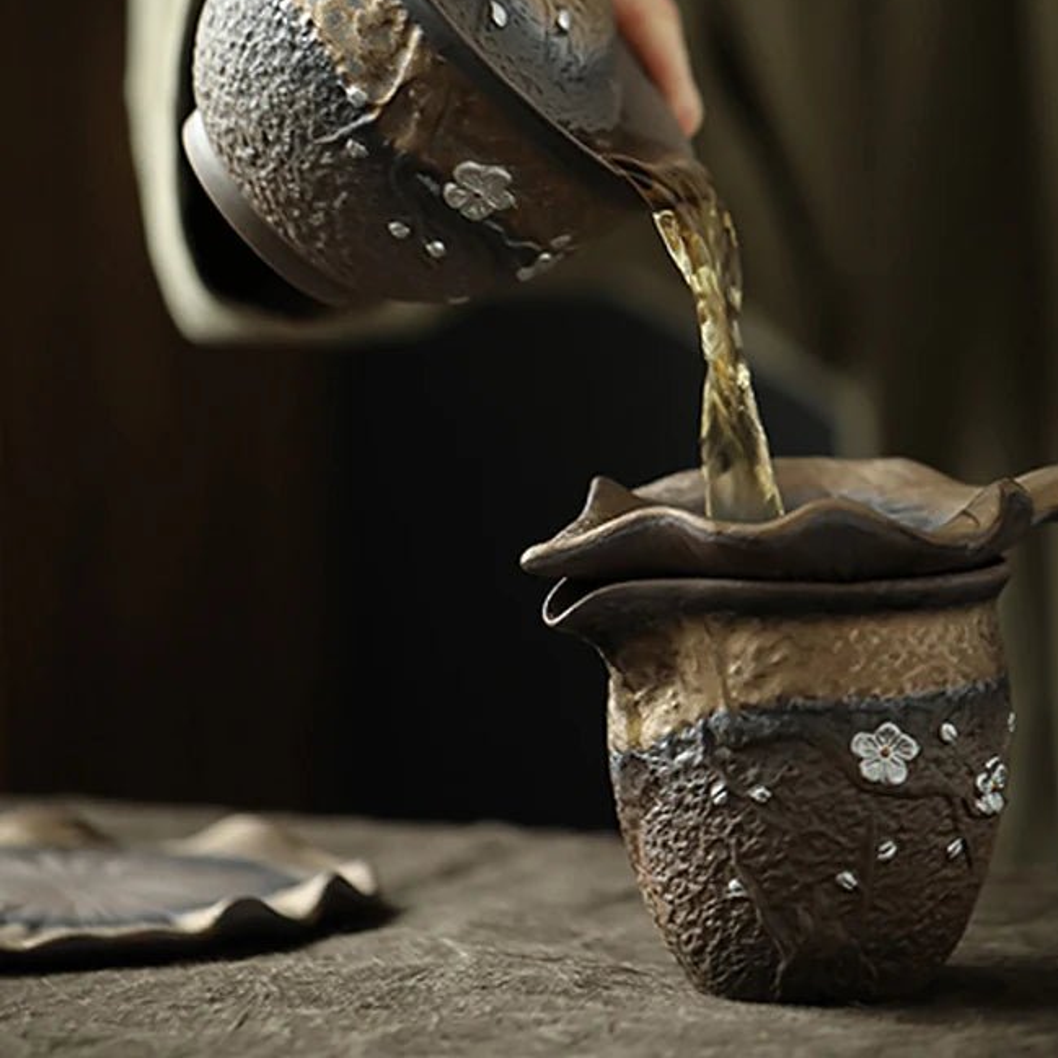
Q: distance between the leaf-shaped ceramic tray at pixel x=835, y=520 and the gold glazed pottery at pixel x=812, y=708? ~0.038m.
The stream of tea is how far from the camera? ~0.700m.
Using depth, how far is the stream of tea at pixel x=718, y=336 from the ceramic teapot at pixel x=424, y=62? ~0.079m.
